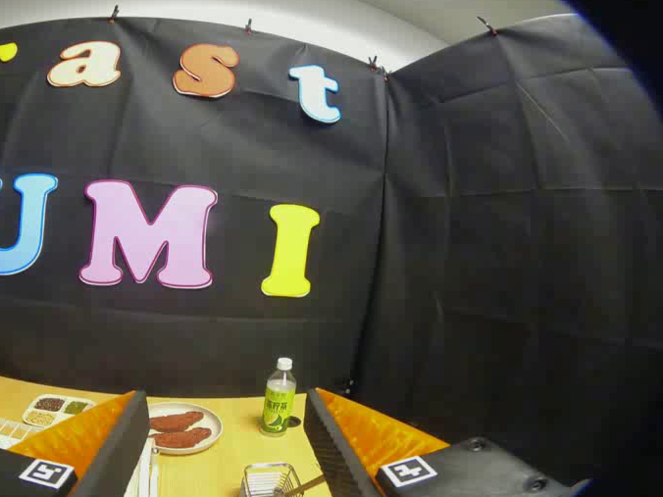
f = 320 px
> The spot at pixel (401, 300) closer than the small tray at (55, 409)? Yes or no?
No
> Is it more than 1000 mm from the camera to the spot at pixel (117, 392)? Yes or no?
No
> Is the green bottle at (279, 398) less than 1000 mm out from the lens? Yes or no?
Yes
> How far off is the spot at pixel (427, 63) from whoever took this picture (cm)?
Approximately 102.5 cm.
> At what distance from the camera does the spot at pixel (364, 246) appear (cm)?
Looks like 106.4 cm.
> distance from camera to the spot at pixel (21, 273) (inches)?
It's about 19.5 in away.
